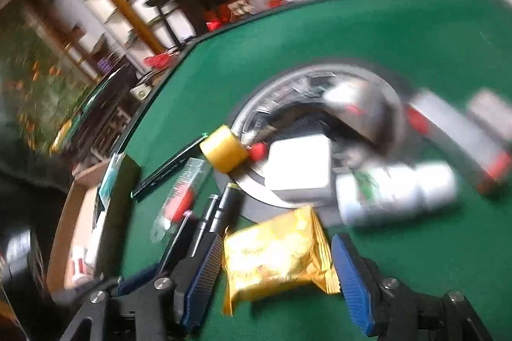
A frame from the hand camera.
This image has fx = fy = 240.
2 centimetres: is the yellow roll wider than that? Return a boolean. true
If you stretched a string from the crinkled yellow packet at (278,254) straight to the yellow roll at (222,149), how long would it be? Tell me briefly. It's about 11.7 centimetres.
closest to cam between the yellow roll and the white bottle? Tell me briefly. The white bottle is closer to the camera.
